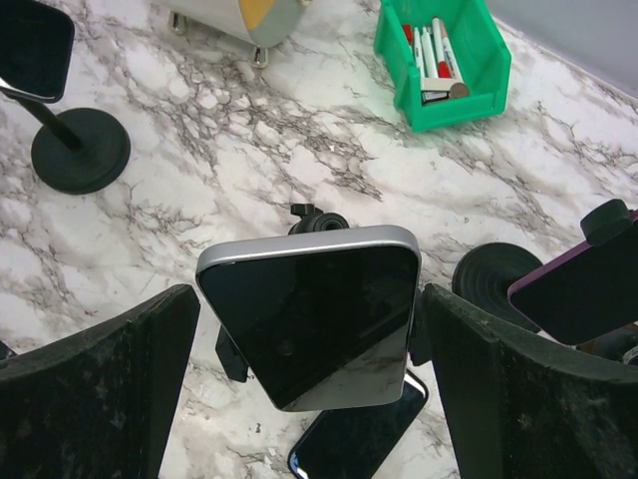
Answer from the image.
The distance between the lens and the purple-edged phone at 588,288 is 250 millimeters.
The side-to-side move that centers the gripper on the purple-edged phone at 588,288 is 179 millimeters right.
